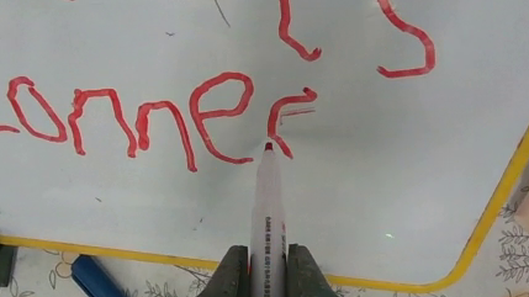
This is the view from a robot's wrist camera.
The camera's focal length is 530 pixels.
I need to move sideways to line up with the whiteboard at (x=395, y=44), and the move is 4.0cm to the right.
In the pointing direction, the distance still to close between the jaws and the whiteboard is 6.4cm.
